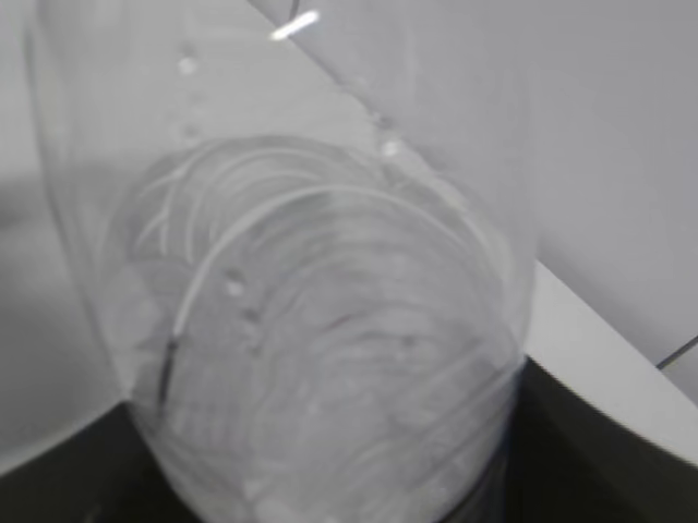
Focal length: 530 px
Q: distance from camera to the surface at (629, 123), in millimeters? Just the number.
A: 331
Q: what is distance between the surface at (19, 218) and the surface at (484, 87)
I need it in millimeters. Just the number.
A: 305
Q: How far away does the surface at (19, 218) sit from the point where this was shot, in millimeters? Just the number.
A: 271
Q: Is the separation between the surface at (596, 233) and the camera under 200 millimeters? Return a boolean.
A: false
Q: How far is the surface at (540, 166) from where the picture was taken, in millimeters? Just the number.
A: 379
